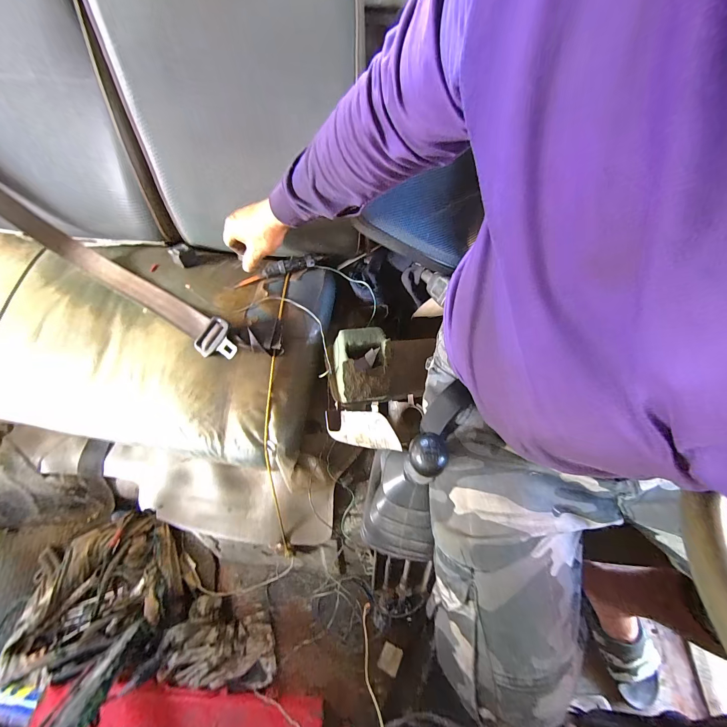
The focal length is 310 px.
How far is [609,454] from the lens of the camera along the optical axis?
259mm

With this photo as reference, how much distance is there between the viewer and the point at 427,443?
0.332m

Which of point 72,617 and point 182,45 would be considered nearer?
point 182,45

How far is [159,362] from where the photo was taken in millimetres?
537

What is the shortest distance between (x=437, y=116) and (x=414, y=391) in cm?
46.8

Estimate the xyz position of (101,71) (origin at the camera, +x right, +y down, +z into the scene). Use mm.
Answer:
(-374, -417, 446)

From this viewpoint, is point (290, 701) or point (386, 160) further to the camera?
point (290, 701)

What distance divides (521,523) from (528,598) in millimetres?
72

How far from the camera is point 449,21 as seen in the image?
0.567 ft

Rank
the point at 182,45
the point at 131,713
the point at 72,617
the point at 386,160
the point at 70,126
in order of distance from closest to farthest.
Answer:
1. the point at 386,160
2. the point at 182,45
3. the point at 70,126
4. the point at 131,713
5. the point at 72,617

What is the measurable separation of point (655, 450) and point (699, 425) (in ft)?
0.177

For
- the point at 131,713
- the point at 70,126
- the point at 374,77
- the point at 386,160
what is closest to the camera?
the point at 374,77

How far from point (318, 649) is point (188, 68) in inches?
41.26

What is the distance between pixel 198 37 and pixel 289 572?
0.975m

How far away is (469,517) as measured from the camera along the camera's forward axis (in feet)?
1.187

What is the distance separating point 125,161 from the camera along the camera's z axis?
527mm

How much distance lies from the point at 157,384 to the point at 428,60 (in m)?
0.564

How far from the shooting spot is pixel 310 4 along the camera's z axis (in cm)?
40.2

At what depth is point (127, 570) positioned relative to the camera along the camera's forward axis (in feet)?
2.293

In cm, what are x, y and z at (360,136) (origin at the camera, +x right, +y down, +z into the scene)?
(-0.3, -24.2, 33.3)

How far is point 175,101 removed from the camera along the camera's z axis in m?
0.460

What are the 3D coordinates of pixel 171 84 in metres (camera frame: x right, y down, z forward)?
(-0.272, -0.397, 0.444)

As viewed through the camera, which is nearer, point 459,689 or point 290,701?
point 459,689
